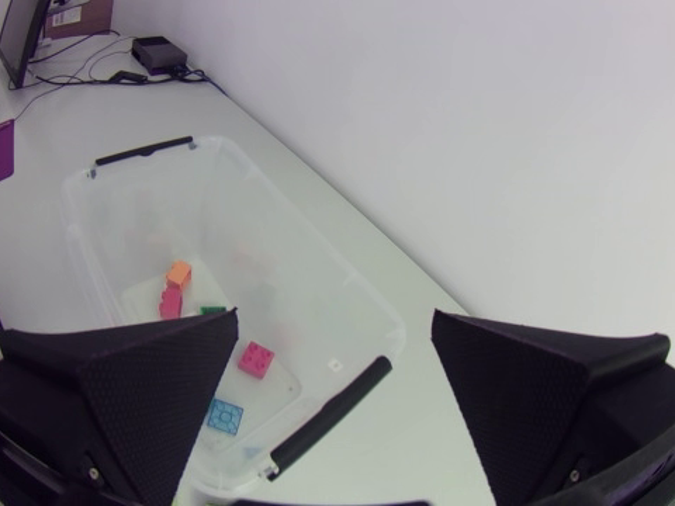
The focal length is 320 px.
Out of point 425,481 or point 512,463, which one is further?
point 425,481

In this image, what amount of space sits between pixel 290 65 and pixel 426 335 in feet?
1.925

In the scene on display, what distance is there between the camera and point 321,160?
64.3 cm

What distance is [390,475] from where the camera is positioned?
0.314m

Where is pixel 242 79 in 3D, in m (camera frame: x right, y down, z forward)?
(-0.240, -0.433, 0.693)

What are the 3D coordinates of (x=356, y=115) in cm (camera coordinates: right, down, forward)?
(3.5, -25.0, 54.7)

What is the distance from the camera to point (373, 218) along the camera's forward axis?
0.616 metres

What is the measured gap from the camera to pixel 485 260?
0.500 metres

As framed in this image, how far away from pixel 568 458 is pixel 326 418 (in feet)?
0.507

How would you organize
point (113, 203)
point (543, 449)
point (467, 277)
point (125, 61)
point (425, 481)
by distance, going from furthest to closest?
point (125, 61) → point (467, 277) → point (425, 481) → point (113, 203) → point (543, 449)

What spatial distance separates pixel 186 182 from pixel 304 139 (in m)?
0.386

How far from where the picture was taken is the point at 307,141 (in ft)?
2.117

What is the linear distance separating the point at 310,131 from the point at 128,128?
15.45 inches

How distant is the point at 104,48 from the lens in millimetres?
725

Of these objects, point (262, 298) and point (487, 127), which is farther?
point (487, 127)

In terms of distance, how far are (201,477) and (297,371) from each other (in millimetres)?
225

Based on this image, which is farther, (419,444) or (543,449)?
(419,444)

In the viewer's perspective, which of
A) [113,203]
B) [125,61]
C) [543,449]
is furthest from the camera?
[125,61]

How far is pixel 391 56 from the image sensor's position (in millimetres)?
453

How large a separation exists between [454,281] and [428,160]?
22.2cm

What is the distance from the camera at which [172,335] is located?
0.208 ft

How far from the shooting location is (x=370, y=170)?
1.895 ft

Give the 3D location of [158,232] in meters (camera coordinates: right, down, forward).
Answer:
(-0.207, -0.021, 0.328)
